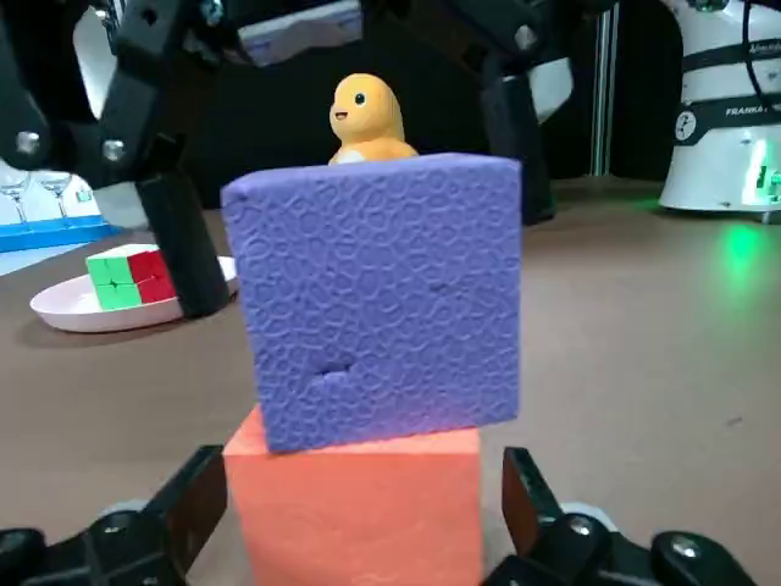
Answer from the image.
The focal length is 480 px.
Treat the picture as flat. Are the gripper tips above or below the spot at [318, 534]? Above.
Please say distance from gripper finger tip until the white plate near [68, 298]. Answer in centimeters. 41.3
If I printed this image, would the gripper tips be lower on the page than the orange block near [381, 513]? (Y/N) N.
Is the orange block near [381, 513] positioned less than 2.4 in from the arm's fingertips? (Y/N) Y.
